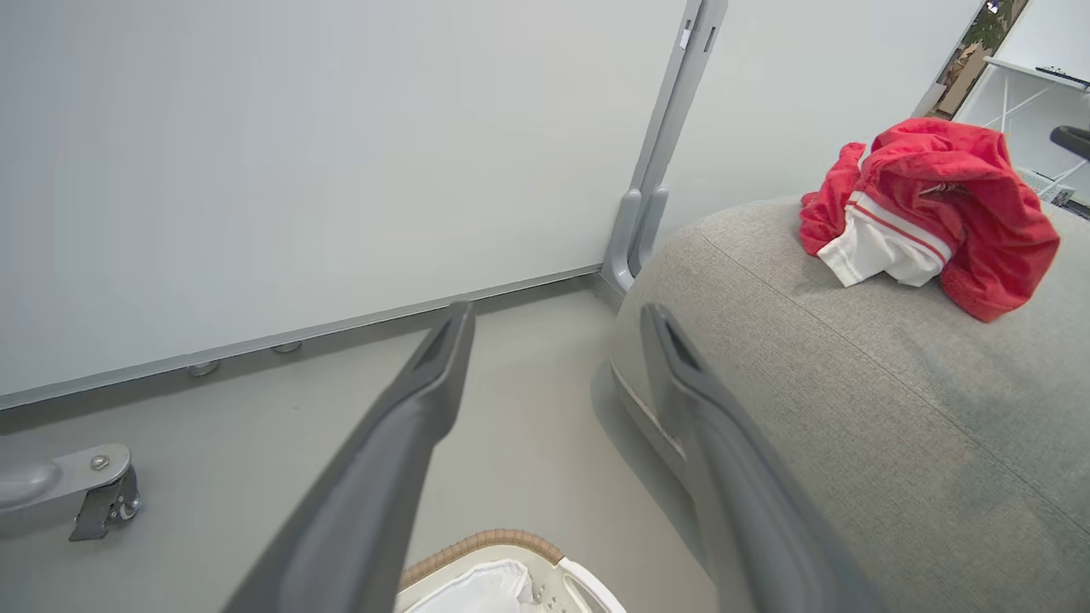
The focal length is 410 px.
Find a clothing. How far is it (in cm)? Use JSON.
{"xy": [937, 196], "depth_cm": 32.6}
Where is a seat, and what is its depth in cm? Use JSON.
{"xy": [851, 383], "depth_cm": 32.5}
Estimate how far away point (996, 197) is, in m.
0.30
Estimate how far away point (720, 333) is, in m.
0.40
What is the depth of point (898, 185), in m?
0.33
